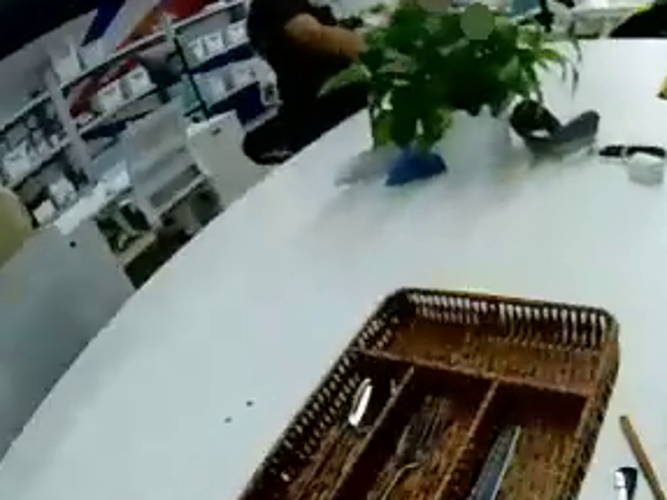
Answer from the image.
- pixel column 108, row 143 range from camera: 4658mm.
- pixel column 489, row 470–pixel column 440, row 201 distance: 523mm.
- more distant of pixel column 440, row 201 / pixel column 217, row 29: Pixel column 217, row 29.
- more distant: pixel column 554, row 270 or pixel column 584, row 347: Pixel column 554, row 270.
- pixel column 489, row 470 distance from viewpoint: 348mm.
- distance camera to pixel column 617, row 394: 359mm.
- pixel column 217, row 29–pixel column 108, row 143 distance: 1659mm.
